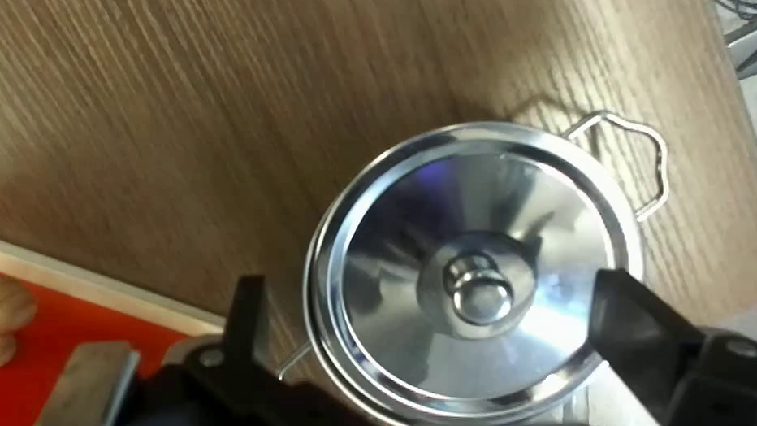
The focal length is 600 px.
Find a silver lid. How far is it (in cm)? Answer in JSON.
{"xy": [404, 219], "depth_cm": 18.6}
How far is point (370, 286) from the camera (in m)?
0.192
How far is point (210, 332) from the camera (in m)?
0.229
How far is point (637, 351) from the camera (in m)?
0.143
